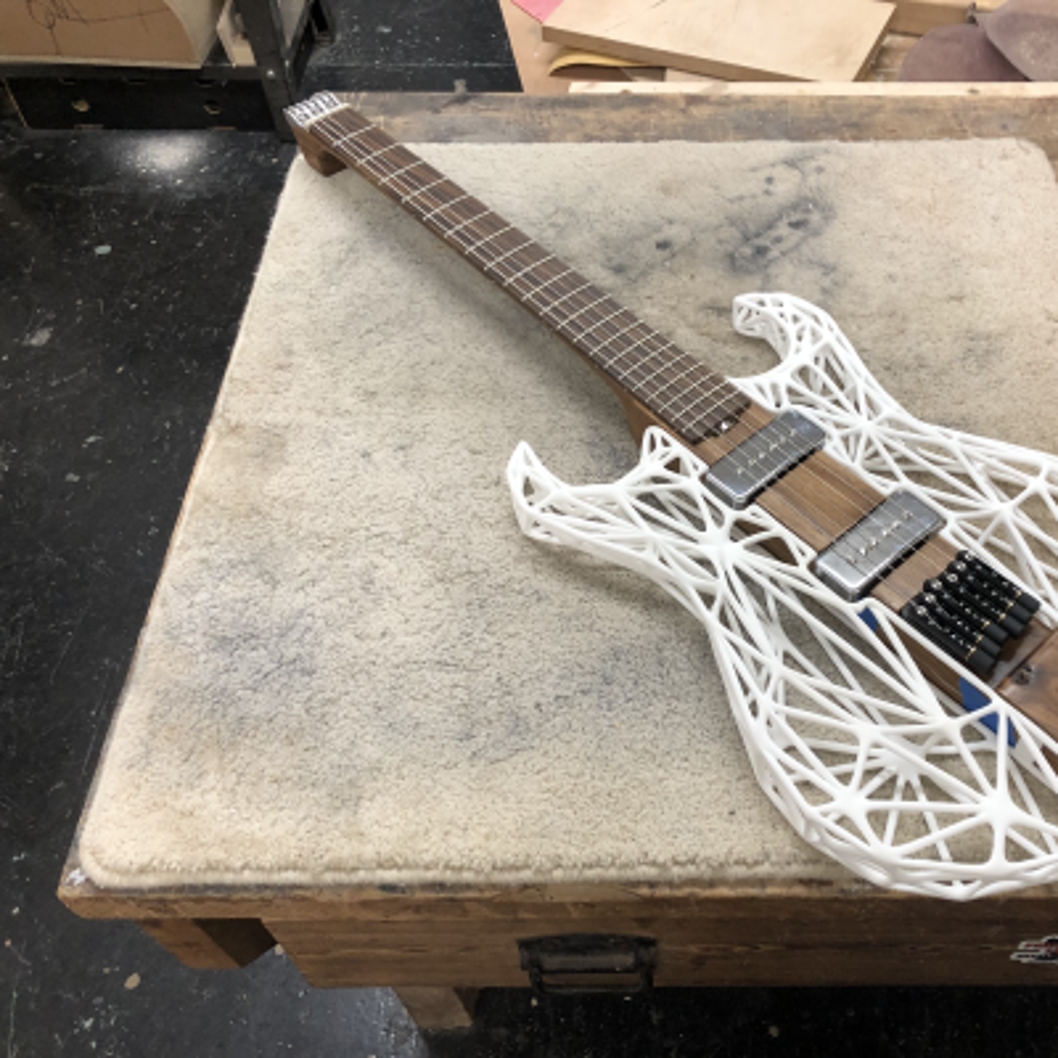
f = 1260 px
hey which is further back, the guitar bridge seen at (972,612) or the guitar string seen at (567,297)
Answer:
the guitar string
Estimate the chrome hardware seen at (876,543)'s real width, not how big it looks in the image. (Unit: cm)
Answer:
3.5 centimeters
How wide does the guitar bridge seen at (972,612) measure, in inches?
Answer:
2.9 inches
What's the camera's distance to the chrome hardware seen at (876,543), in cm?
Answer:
80.7 centimeters
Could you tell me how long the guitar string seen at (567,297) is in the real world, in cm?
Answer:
63.4 centimeters
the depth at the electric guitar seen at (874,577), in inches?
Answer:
31.2 inches
